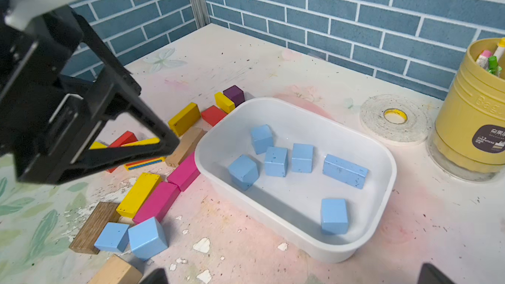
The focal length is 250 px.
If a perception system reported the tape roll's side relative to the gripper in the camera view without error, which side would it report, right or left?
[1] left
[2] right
[2] right

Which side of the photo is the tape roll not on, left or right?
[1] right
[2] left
[2] left

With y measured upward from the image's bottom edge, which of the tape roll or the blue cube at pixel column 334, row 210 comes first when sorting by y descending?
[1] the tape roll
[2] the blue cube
[1] the tape roll

